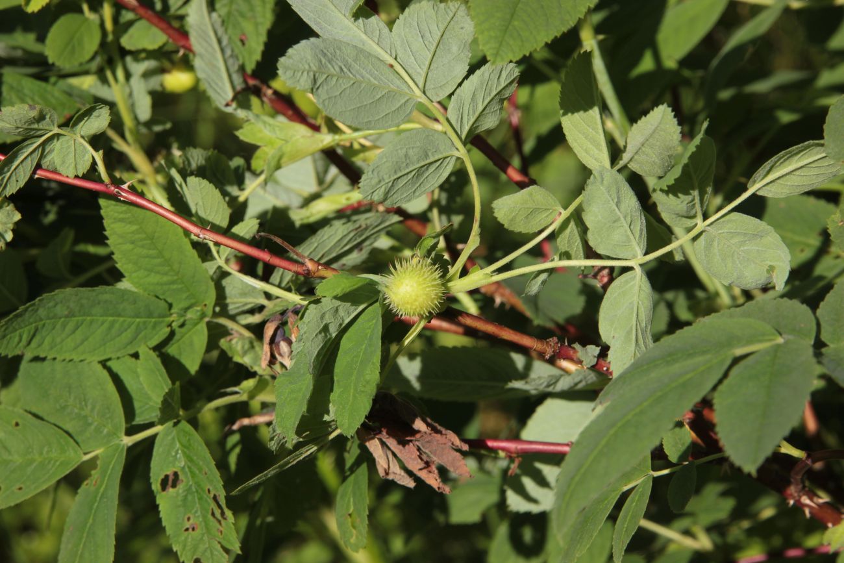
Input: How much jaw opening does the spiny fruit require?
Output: 1.4 centimeters
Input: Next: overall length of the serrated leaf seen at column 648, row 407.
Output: 5.1 centimeters
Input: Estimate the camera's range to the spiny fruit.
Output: 23.2 centimeters
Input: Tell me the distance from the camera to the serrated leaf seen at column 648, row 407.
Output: 20.3 centimeters
